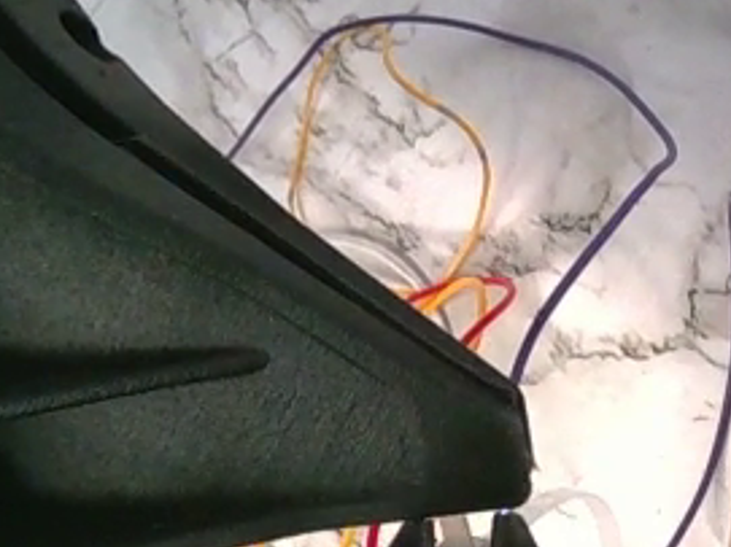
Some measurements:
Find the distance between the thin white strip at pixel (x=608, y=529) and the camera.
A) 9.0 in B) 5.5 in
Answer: A)
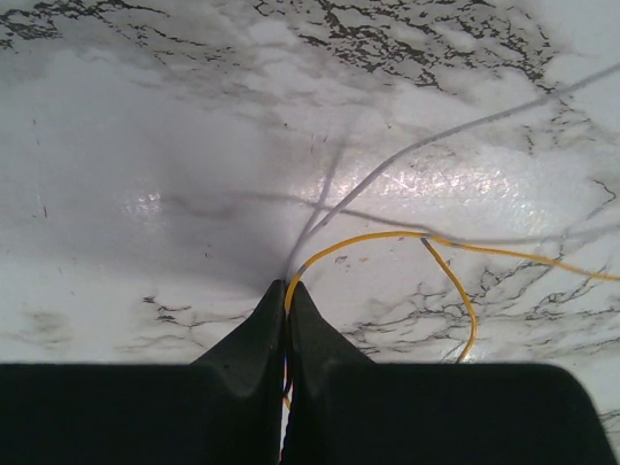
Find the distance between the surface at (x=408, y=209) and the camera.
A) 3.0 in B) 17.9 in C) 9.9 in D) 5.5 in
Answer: D)
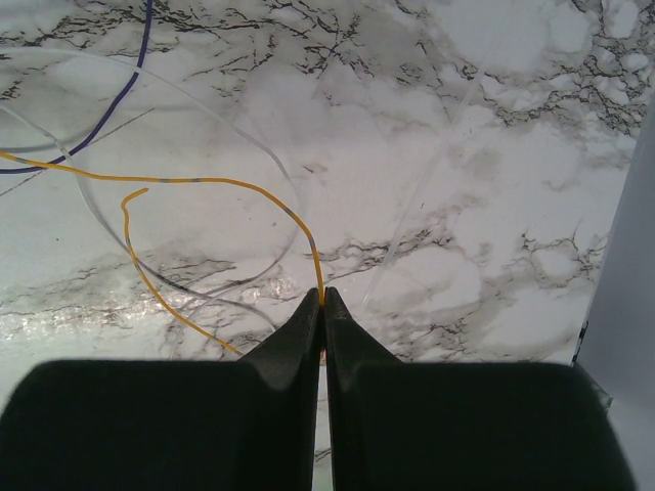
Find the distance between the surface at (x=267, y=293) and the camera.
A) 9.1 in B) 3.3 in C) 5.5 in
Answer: A)
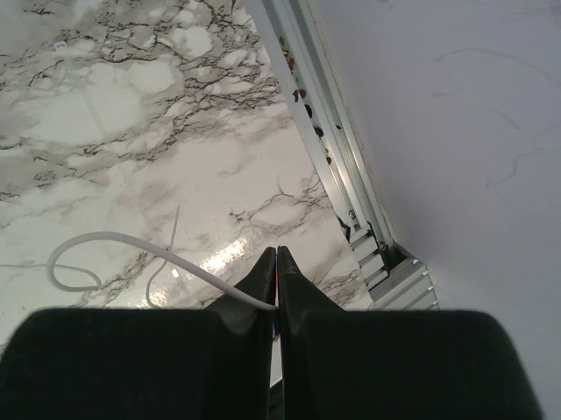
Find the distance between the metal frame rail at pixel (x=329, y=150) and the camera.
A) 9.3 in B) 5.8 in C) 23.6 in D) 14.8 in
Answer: D)
